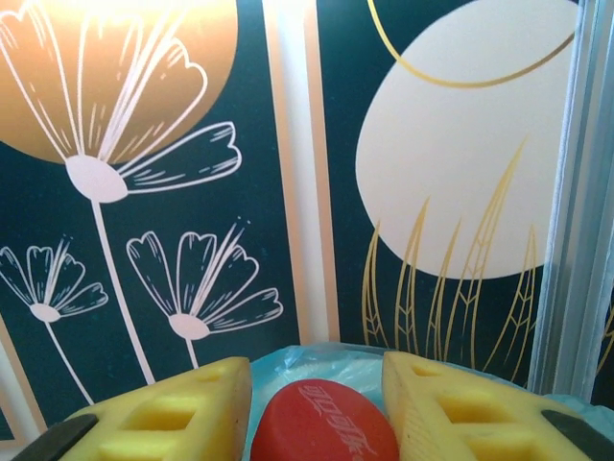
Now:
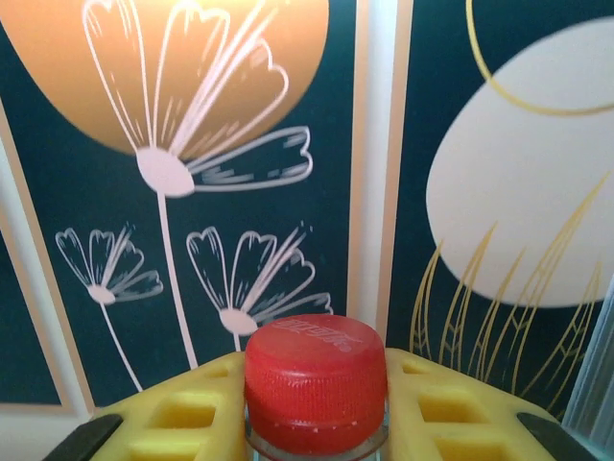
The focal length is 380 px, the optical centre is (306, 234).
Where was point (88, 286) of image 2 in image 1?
[31, 305]
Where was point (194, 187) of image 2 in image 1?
[127, 191]
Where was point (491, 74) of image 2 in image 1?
[399, 53]
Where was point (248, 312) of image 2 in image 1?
[198, 315]
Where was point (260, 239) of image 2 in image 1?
[200, 238]
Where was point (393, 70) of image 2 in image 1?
[306, 58]
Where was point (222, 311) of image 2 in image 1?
[171, 317]
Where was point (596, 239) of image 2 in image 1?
[525, 206]
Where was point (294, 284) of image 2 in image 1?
[239, 282]
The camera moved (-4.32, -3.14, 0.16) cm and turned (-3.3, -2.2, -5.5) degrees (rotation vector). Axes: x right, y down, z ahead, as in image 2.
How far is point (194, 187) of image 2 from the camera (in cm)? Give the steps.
Same point in image 1: (127, 191)
Lens distortion: small
With the camera's turn undone = (127, 191) rotated by (3.3, 2.2, 5.5) degrees = (149, 153)
Disparity in x = 149 − 194 = -45 px
Pixels from centre = 149 − 306 = -157 px
Depth = (focal length × move right − pixels from centre × move ahead) / disparity = (380 × (-4.32) − (-157) × 0.16) / (-45) = (-1641.6 − (-25.12)) / (-45) = -1616.48 / (-45) = 35.9 cm
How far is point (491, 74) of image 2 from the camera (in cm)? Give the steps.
Same point in image 1: (399, 53)
Lens distortion: small
With the camera's turn undone = (399, 53) rotated by (3.3, 2.2, 5.5) degrees = (436, 34)
Disparity in x = 436 − 491 = -55 px
Pixels from centre = 436 − 306 = 130 px
Depth = (focal length × move right − pixels from centre × move ahead) / disparity = (380 × (-4.32) − 130 × 0.16) / (-55) = (-1641.6 − 20.8) / (-55) = -1662.4 / (-55) = 30.2 cm
